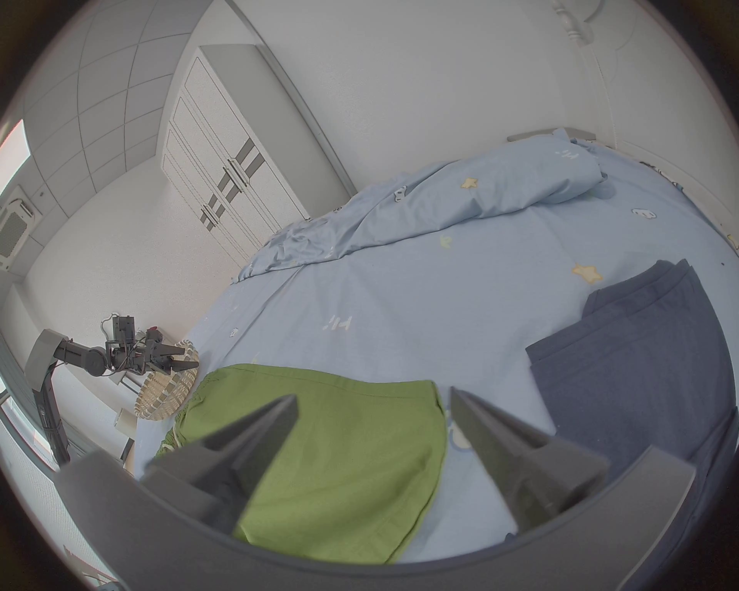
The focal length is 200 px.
The surface at [527, 402] and the surface at [305, 295] differ in depth, and the closer of them is the surface at [527, 402].
In this image, the depth of the surface at [363, 181] is roughly 1.406 metres.
The surface at [356, 442] has a depth from the camera of 0.155 metres.
From the lens, the surface at [342, 443] is about 0.159 metres away.
